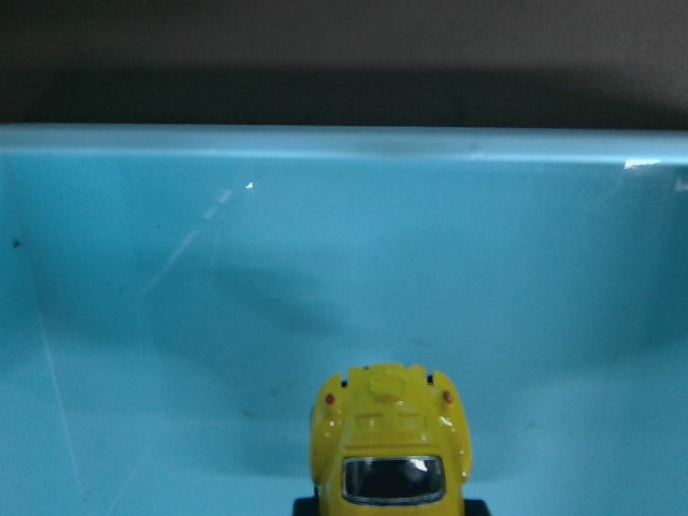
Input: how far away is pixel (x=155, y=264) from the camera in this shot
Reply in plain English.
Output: About 21.3 cm.
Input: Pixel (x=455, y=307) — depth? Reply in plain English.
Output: Maybe 20.9 cm.
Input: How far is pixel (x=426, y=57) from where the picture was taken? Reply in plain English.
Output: It's about 18.0 cm away.
